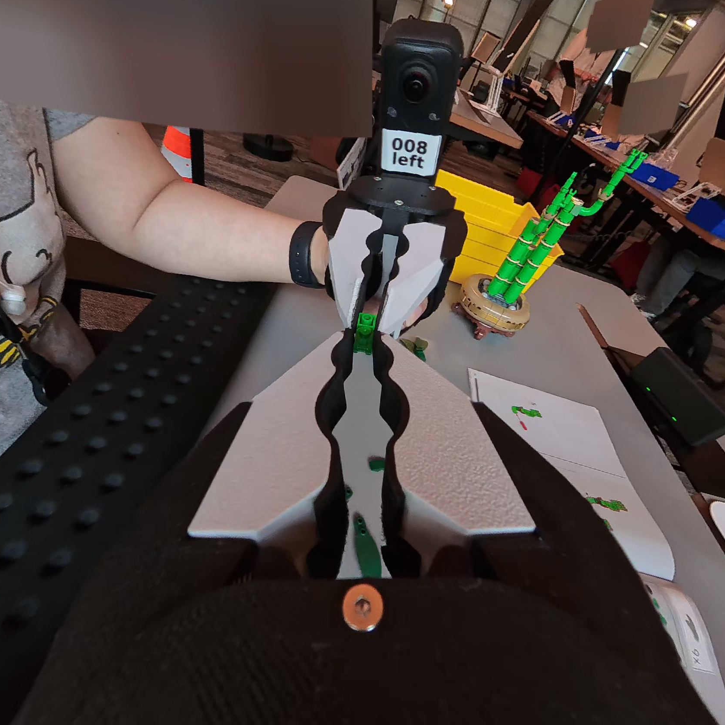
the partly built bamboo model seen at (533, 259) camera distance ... 41.6 centimeters
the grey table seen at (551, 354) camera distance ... 50.3 centimeters
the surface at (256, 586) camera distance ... 5.3 centimeters
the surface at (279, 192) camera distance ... 61.6 centimeters
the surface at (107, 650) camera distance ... 5.0 centimeters
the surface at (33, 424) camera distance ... 22.6 centimeters
